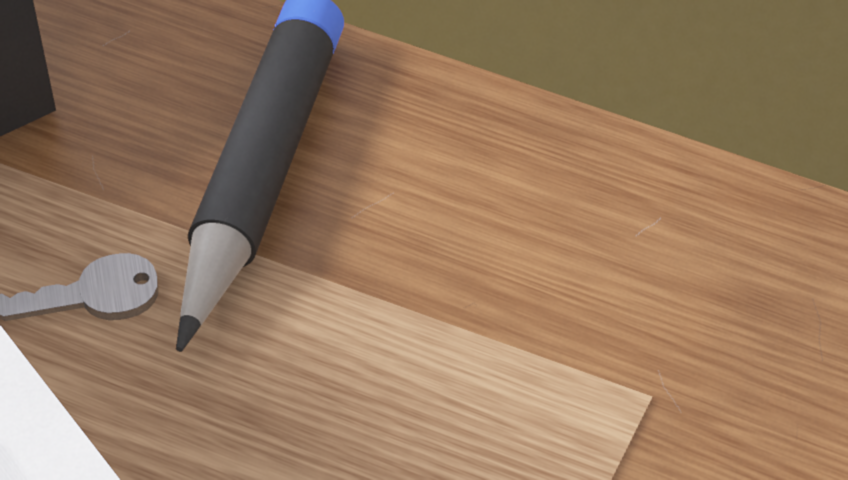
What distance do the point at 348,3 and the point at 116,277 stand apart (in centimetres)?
106.7

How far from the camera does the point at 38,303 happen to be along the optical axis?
46.3 centimetres

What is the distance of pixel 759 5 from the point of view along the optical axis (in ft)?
4.952

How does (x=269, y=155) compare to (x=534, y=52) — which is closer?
(x=269, y=155)

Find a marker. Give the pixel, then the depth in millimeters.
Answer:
(257, 156), 475 millimeters

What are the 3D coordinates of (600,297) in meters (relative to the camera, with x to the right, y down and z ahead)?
(0.043, 0.014, 0.467)

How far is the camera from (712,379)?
1.473ft

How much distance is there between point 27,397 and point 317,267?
0.183 meters

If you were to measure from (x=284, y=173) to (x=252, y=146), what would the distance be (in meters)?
0.011

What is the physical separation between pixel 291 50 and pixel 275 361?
0.300ft

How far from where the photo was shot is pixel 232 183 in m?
0.469

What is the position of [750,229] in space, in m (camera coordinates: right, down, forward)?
(0.082, -0.003, 0.481)

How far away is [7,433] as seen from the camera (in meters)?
0.290

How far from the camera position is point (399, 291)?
46.9cm

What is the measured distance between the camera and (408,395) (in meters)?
0.446

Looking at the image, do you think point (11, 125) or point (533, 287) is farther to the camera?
point (11, 125)

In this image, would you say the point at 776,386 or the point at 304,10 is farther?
the point at 304,10

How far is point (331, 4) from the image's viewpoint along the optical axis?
1.694 feet
